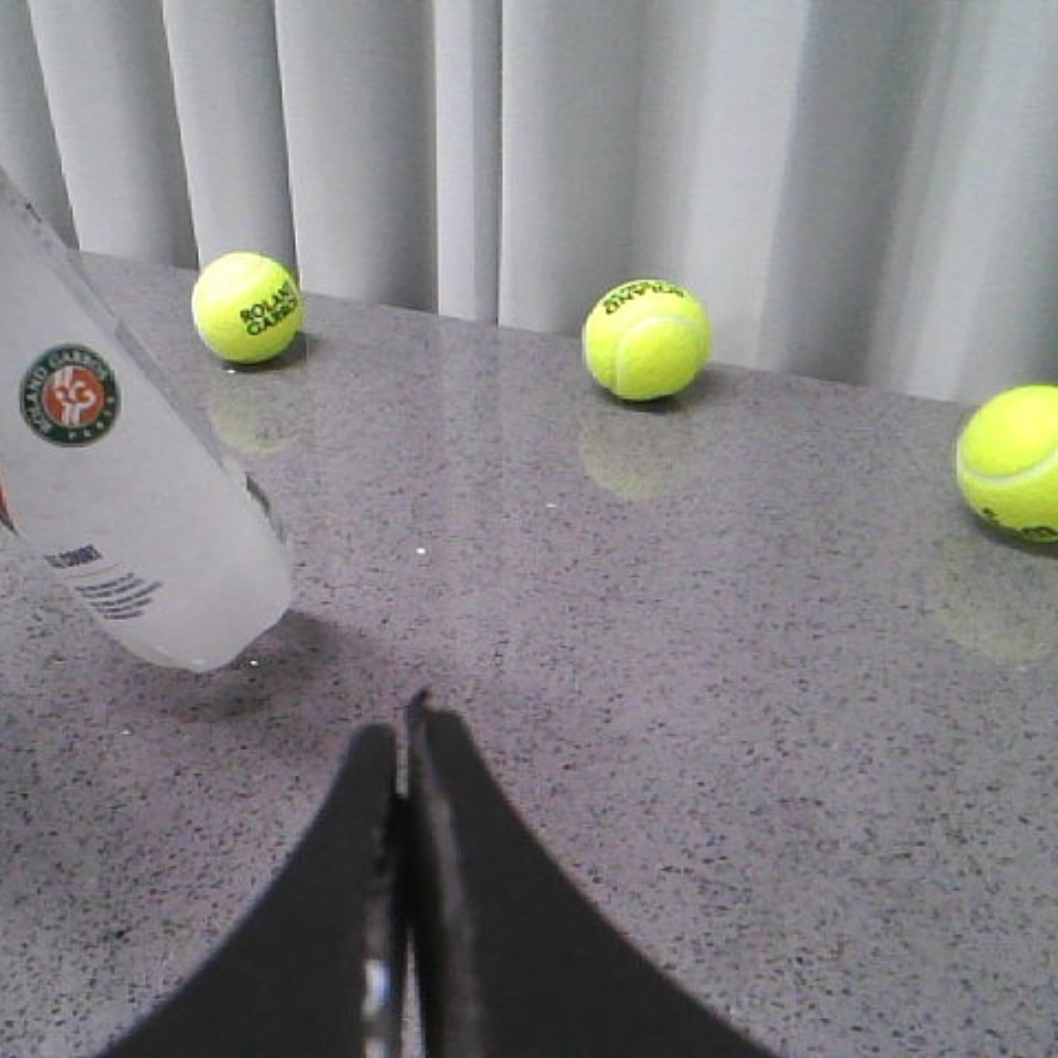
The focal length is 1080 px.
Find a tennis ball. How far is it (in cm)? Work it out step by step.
Position in the image: (1030, 446)
Edge pixels: (1029, 386), (1029, 538)
Apparent size = 538 - 386 = 152 px
Physical size ≈ 6.7 cm
Distance from the camera = focal length × physical size / apparent size = 1080 × 6.7 / 152 = 47.6 cm
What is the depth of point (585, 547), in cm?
49.9
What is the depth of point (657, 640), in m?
0.44
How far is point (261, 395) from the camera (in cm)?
64.7
